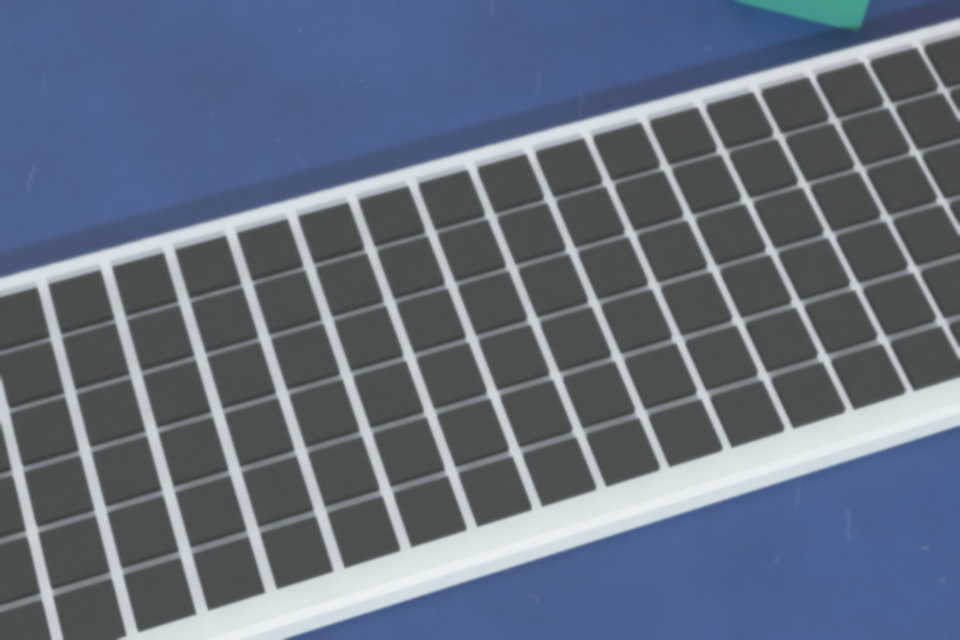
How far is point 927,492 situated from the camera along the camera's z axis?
1.659 ft

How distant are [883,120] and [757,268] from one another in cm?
7.0

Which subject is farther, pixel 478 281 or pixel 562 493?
pixel 478 281

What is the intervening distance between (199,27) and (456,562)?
0.21 m

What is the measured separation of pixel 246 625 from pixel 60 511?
61 millimetres

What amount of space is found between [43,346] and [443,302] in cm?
11.6

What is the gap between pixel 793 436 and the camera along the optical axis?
0.50m

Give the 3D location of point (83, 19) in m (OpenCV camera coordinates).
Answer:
(-0.132, -0.100, 0.582)

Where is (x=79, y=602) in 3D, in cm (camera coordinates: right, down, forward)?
(-10.6, 7.5, 46.6)

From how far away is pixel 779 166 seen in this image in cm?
53.9

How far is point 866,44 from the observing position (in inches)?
22.36

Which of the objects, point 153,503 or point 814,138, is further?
point 814,138

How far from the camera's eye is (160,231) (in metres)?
0.54

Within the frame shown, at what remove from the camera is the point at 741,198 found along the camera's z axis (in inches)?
21.13

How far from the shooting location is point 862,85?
0.56 meters

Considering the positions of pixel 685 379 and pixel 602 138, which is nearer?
pixel 685 379

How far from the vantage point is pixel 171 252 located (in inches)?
20.59

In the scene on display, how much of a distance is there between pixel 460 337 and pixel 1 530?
0.14m

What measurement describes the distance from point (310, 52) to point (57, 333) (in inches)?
5.23

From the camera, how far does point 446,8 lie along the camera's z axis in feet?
1.93

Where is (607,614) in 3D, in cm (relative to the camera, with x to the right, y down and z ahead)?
(3.5, 8.2, 48.6)
